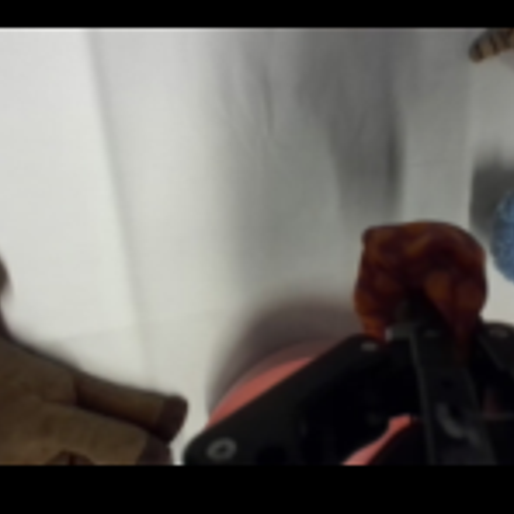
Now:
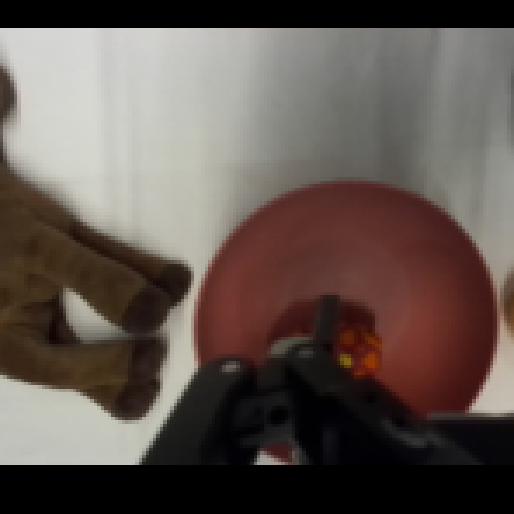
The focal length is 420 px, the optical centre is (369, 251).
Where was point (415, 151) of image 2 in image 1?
hidden
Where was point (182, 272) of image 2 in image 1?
[178, 406]
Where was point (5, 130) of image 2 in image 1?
[2, 304]
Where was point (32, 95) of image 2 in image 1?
[22, 272]
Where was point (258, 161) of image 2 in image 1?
[237, 305]
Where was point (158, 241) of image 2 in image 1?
[153, 380]
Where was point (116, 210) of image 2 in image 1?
[112, 359]
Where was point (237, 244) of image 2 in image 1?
[224, 410]
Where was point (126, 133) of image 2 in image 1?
[113, 295]
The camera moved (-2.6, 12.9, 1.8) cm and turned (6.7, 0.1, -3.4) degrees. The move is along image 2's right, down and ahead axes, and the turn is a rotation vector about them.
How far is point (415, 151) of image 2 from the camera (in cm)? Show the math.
Same point in image 1: hidden, so can't triangulate
Depth by eye ≈ 29.0 cm
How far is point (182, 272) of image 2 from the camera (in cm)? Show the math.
Same point in image 1: (178, 406)
Lens distortion: small
Without the rotation = (178, 406) rotated by (-6.7, -0.1, 3.4) degrees = (157, 452)
Shift in y = 452 − 272 = 180 px
Pixels from centre = 452 − 251 = 201 px
Depth = (focal length × move down − pixels from centre × move ahead) / shift = (420 × 12.9 − 201 × 1.8) / 180 = (5418 − 361.8) / 180 = 5056.2 / 180 = 28.1 cm
